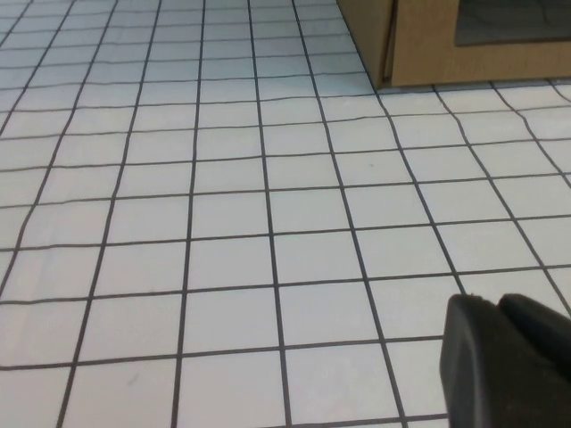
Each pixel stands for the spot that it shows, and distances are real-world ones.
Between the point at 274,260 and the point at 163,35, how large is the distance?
0.314 m

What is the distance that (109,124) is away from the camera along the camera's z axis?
39.6 cm

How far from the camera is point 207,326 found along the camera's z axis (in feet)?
0.855

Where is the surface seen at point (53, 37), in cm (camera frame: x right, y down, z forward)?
(-21.2, -17.3, 51.2)

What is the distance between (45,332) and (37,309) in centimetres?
1.6

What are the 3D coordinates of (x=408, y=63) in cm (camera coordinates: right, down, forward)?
(9.6, -11.9, 40.9)

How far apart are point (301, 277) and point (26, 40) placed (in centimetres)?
38.8

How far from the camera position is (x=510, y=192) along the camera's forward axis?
33.5 cm

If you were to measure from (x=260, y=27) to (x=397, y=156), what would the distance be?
23.8 cm

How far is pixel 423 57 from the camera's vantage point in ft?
1.335

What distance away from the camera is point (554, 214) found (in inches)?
12.58

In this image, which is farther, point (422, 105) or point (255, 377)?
point (422, 105)

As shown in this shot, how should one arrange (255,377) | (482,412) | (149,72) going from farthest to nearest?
(149,72), (255,377), (482,412)

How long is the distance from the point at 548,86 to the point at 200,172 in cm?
28.5

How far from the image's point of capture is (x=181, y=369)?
24.3 centimetres

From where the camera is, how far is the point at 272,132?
1.272 feet

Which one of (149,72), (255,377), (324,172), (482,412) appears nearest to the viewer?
(482,412)

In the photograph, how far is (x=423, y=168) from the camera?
1.163 ft

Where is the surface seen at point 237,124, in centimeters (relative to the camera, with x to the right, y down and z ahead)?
(-3.1, -7.1, 39.6)

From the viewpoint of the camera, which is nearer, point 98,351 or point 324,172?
point 98,351

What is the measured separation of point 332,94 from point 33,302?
0.872ft

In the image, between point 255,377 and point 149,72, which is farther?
point 149,72

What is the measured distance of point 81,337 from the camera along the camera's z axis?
257 millimetres
